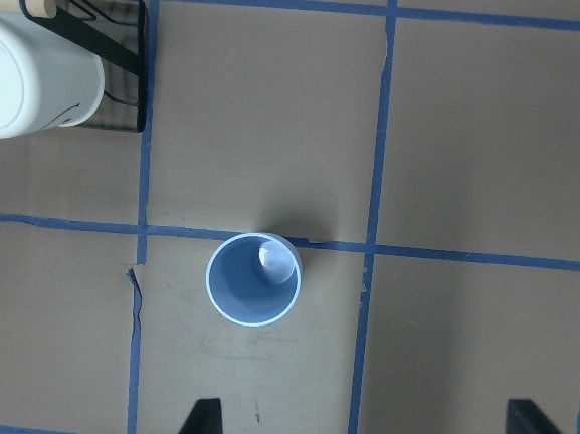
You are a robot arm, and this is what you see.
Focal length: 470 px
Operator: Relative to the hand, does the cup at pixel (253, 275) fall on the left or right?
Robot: Left
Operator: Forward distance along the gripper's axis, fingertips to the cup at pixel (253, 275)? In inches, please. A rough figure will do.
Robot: 13 in
